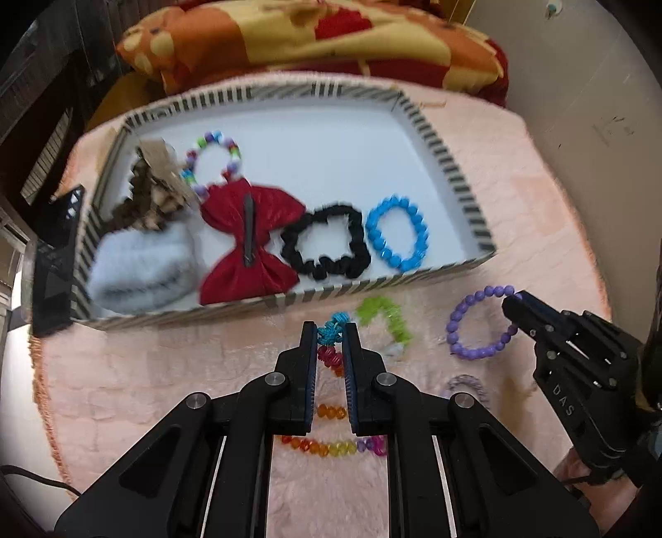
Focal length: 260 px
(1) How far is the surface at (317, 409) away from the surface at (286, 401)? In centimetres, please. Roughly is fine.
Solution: About 9 centimetres, straight-line.
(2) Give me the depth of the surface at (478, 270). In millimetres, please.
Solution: 211 millimetres from the camera.
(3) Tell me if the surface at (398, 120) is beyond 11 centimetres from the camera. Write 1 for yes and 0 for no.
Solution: 1
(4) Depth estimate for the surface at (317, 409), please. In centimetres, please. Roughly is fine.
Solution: Approximately 15 centimetres.
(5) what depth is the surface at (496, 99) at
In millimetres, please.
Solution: Maybe 328 millimetres.
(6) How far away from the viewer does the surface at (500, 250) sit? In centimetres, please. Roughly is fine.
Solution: The surface at (500, 250) sits about 23 centimetres away.
